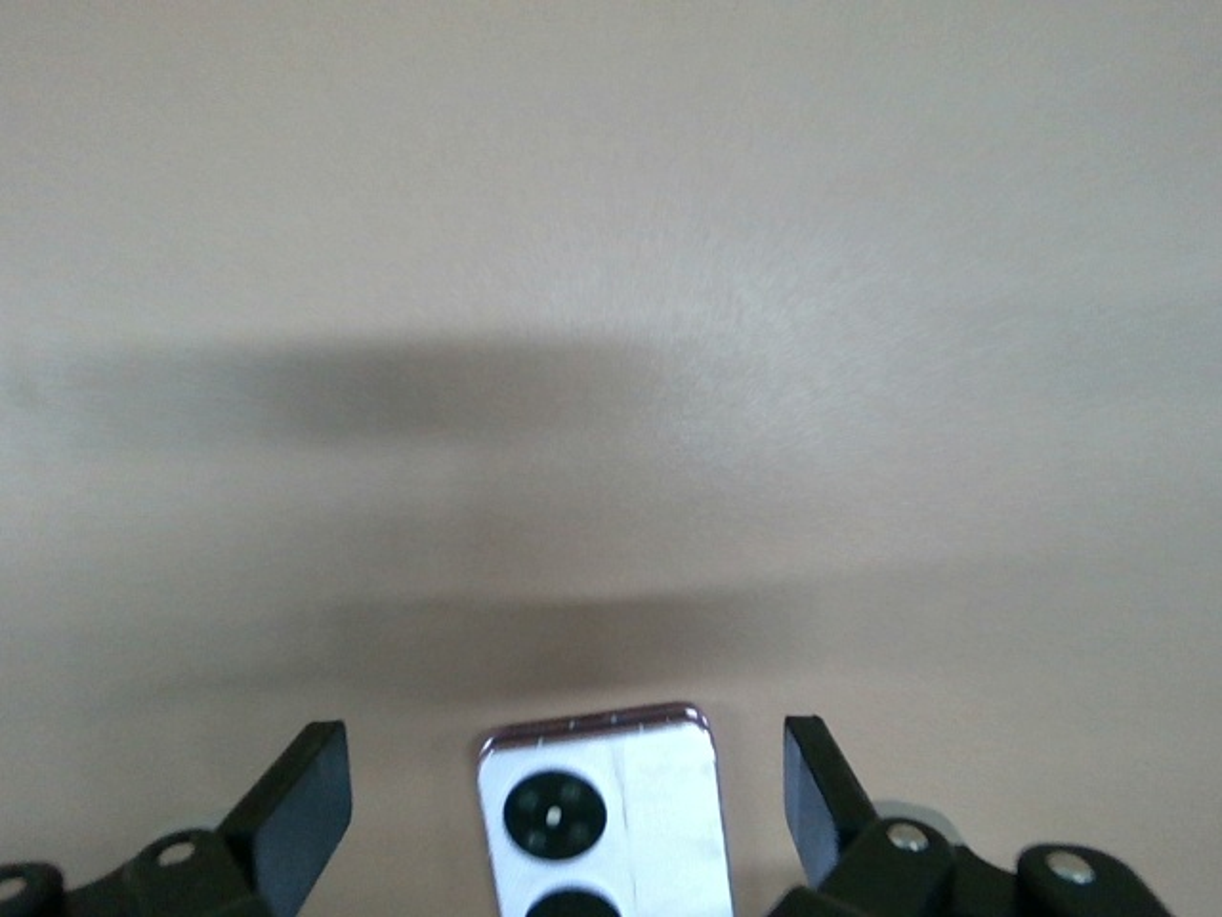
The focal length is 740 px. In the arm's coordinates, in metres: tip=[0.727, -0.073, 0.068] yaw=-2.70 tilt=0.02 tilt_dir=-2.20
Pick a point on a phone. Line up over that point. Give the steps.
Phone: pixel (600, 803)
Spot straight below the gripper: (575, 631)
Offset right in the picture ≈ 0.007 m
Offset up in the picture ≈ -0.055 m
Picture right, in the arm's axes = (cos(yaw), sin(yaw)) = (cos(-2.70), sin(-2.70)) = (-0.904, -0.427)
Picture up, in the arm's axes = (-sin(yaw), cos(yaw)) = (0.427, -0.904)
Move = offset right × picture right + offset up × picture up = 0.007 × (-0.904, -0.427) + (-0.055) × (0.427, -0.904) = (-0.030, 0.047) m
Target = tip + move = (0.727, -0.073) + (-0.030, 0.047) = (0.697, -0.026) m
Distance to move = √((-0.030)² + 0.047²) = 0.056 m
Lined up before the move (within 0.02 m)? 0.056 ≥ 0.02, so no
